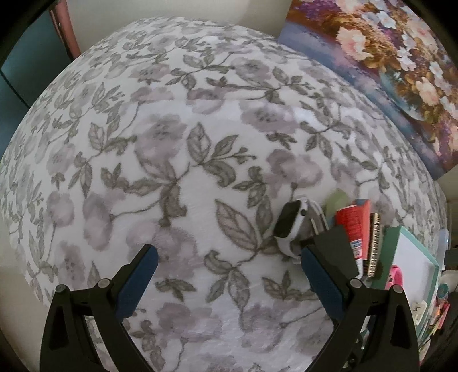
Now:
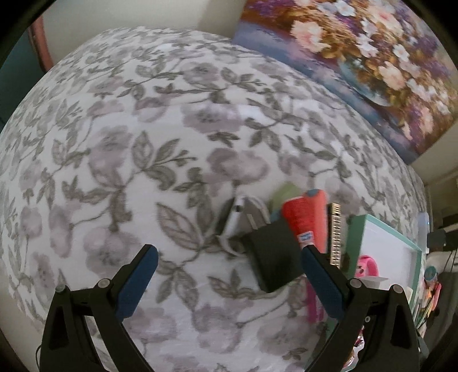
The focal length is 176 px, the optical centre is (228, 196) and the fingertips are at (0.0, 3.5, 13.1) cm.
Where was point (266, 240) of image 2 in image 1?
[324, 245]
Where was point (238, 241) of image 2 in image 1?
[297, 244]
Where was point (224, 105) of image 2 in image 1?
[280, 105]
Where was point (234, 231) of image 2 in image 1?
[297, 234]
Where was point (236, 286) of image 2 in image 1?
[286, 287]
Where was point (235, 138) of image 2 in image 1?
[292, 141]
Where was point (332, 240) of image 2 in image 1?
[372, 248]
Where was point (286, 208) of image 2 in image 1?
[341, 215]
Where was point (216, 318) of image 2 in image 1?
[264, 318]
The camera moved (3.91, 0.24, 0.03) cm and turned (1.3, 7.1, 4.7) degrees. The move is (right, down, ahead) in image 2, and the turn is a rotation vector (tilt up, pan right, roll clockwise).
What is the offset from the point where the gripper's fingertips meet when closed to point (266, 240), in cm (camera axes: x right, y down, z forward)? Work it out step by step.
In image 1: (324, 245)
Lens distortion: too large to triangulate
Depth by eye ≈ 13.0 cm
Right of the camera ≈ 2.9 cm
Down from the camera ≈ 3.4 cm
From the fingertips = (right, down, depth) - fingertips = (2.9, 3.4, 13.0) - (0.0, 3.5, 13.1) = (2.9, -0.1, -0.1) cm
Would the fingertips close on that exact spot? maybe
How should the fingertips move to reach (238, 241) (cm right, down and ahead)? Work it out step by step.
In image 1: (297, 244)
Lens distortion: too large to triangulate
Depth by eye ≈ 15.1 cm
Right of the camera = (x - centre x) * depth / focal length = (238 - 228) * 15.1 / 176 = 0.9 cm
Down from the camera = (y - centre y) * depth / focal length = (241 - 196) * 15.1 / 176 = 3.9 cm
From the fingertips = (right, down, depth) - fingertips = (0.9, 3.9, 15.1) - (0.0, 3.5, 13.1) = (0.9, 0.4, 2.0) cm
Would the fingertips close on that exact spot? no
